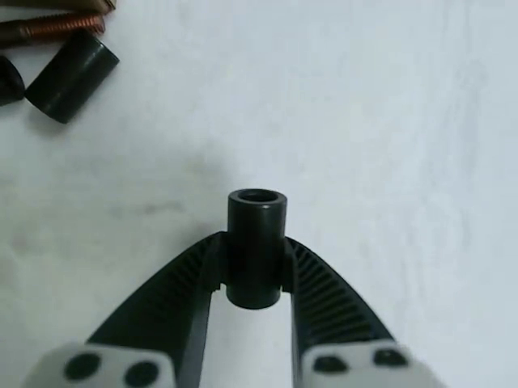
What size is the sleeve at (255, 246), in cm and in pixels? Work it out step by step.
True span ~ 4.3 cm
Endpoints: (253, 309), (258, 189)
Apparent span = sqrt((258 - 253)**2 + (309 - 189)**2) = 120 px
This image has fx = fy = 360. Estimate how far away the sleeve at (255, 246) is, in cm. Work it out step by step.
Distance from the camera = focal length * true span / apparent span = 360 * 4.3 / 120 = 12.9 cm
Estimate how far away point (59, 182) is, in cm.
15.3
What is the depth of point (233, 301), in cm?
13.2
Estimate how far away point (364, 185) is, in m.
0.16
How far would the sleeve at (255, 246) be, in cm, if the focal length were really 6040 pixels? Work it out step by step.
Distance from the camera = focal length * true span / apparent span = 6040 * 4.3 / 120 = 216.4 cm
